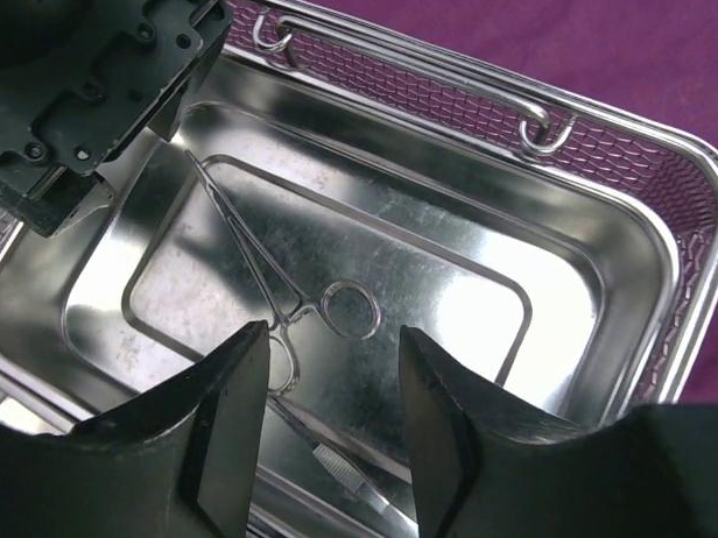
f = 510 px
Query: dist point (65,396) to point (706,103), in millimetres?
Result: 303 mm
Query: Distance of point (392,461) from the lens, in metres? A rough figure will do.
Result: 0.21 m
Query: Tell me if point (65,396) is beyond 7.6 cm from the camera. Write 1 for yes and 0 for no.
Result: 1
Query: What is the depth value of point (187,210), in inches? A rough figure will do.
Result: 10 in
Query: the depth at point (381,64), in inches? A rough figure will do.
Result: 8 in
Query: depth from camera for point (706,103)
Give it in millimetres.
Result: 236 mm
